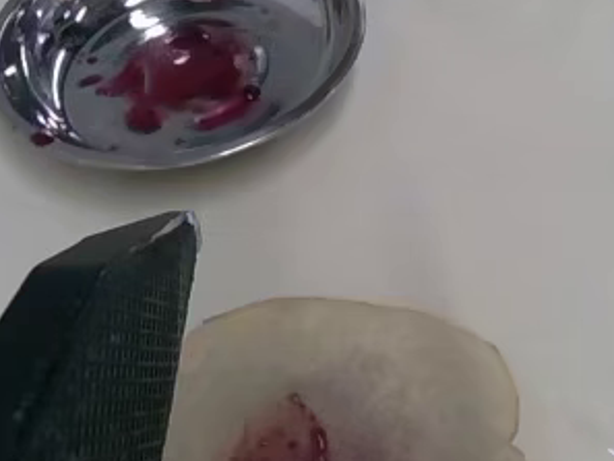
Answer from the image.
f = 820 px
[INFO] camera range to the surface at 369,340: 24.4 centimeters
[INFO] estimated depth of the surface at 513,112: 29.9 centimeters
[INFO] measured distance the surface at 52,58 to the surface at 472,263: 18.2 centimeters
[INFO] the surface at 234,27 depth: 33.7 centimeters
